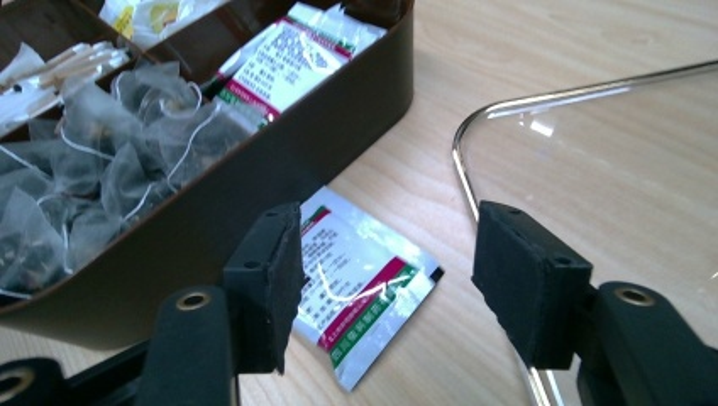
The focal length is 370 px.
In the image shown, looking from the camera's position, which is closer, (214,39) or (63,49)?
(214,39)

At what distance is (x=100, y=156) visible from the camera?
0.172 meters

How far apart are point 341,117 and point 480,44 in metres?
0.143

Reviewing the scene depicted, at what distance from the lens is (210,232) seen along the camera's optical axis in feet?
0.541

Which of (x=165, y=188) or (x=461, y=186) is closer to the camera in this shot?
(x=165, y=188)

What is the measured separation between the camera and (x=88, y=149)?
0.562ft

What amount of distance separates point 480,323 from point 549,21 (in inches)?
9.16

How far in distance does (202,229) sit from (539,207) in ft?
0.535

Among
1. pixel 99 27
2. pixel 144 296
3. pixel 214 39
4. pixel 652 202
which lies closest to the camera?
pixel 144 296

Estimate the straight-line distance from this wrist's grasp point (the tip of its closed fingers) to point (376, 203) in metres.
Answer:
0.090

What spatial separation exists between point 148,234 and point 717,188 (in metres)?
0.262

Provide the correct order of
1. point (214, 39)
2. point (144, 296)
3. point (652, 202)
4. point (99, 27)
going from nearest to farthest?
1. point (144, 296)
2. point (652, 202)
3. point (214, 39)
4. point (99, 27)

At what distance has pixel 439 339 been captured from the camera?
0.160m

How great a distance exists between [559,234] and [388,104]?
0.114 meters

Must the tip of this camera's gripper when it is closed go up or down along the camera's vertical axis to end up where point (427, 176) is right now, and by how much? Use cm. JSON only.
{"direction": "up", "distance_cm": 2.1}

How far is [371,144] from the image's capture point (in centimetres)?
22.4

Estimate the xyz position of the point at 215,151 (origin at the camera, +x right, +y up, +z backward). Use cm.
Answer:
(-6.7, 2.4, -17.3)

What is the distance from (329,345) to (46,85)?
0.219 m

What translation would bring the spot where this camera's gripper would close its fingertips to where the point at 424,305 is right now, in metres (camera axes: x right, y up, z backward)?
(0.021, -0.041, -0.057)

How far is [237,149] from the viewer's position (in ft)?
0.493

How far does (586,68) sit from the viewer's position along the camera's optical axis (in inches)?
9.36

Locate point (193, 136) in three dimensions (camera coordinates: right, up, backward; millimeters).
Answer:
(-76, 31, -169)

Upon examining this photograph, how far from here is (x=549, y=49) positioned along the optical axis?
0.252 metres

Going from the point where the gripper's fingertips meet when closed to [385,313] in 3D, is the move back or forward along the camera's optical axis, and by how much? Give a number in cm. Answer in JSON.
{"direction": "forward", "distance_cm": 5.0}

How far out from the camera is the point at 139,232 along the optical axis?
0.452 ft

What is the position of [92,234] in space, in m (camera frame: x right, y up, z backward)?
(-0.106, -0.013, -0.146)
